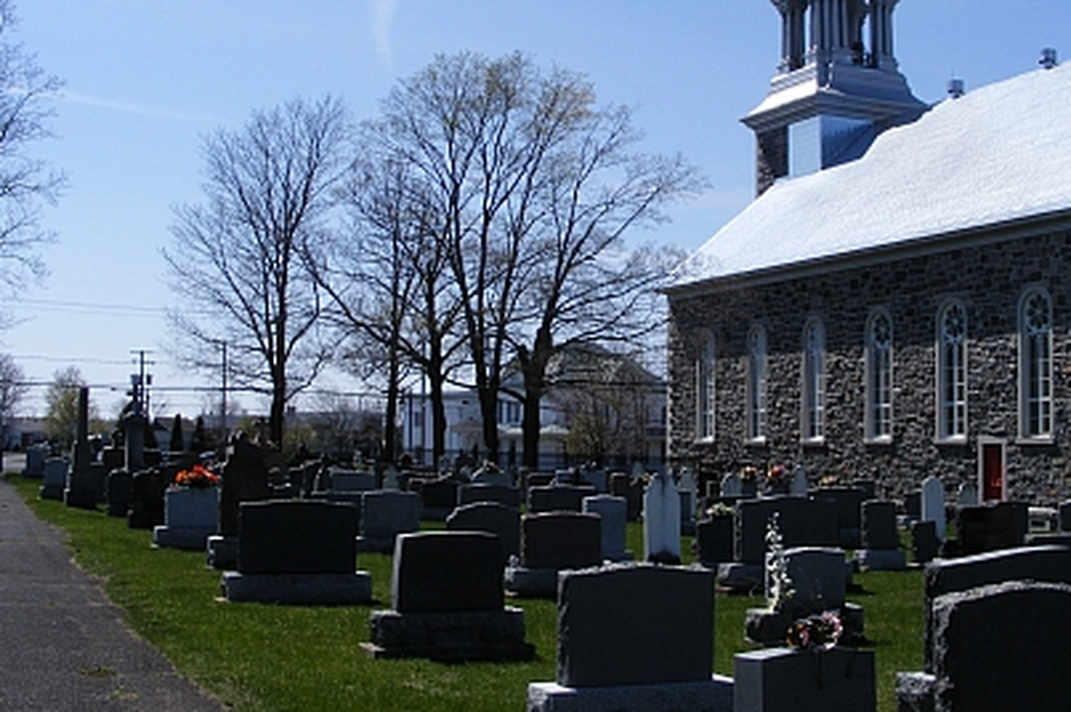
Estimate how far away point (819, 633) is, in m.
6.465
